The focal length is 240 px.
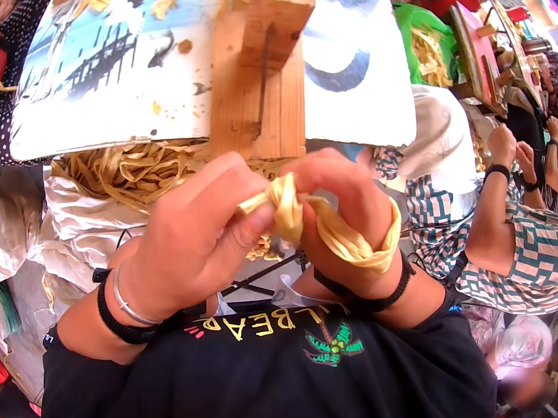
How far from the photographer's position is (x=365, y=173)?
111 millimetres

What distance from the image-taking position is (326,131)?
0.815 ft

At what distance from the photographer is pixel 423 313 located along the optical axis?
0.225 metres

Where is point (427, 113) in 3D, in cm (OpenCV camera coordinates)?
(28.0, -17.8, 34.7)

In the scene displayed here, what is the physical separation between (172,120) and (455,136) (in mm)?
471

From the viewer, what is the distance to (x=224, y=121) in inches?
7.59

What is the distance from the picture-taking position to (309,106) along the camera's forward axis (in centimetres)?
24.1

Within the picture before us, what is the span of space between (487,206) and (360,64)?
1.210 feet

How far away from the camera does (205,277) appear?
0.135 meters

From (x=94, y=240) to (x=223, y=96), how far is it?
1.750 feet

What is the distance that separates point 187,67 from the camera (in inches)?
8.08

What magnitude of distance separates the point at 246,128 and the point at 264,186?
0.091 m

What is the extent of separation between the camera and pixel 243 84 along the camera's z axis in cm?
19.0

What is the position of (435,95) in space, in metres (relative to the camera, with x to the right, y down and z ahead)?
(0.295, -0.210, 0.329)

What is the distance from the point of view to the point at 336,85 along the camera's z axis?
24.4 cm

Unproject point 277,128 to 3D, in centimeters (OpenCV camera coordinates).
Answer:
(-0.1, -7.3, 20.3)

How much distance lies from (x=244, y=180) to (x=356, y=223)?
0.067 metres
